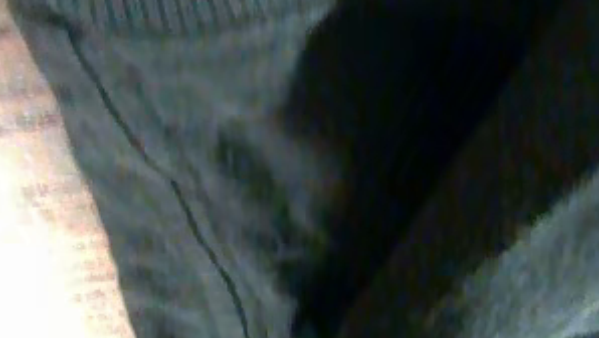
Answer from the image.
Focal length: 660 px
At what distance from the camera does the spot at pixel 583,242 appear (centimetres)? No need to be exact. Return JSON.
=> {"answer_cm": 8}
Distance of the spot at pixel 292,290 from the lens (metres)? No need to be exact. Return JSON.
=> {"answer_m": 0.10}
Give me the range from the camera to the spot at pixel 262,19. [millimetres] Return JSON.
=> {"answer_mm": 78}
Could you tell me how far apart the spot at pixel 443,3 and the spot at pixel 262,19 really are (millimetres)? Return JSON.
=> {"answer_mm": 22}
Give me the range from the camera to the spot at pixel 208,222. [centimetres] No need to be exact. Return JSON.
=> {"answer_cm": 9}
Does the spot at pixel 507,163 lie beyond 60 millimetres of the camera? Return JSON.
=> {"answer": true}
